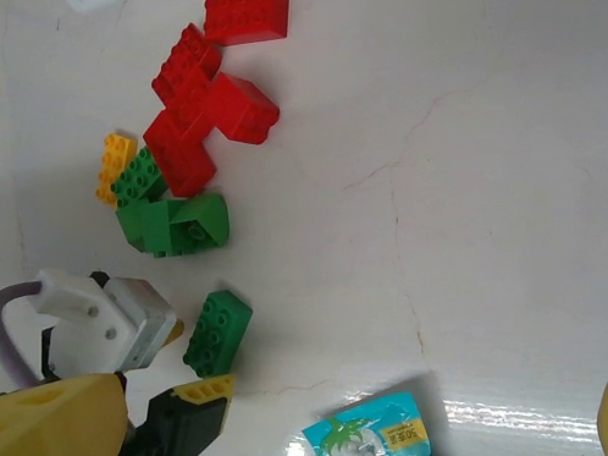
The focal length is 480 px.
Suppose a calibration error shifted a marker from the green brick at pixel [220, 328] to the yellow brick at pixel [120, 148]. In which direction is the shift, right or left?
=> left
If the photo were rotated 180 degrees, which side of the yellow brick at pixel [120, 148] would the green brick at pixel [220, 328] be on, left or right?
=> left
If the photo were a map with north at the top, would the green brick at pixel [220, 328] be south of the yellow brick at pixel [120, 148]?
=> yes
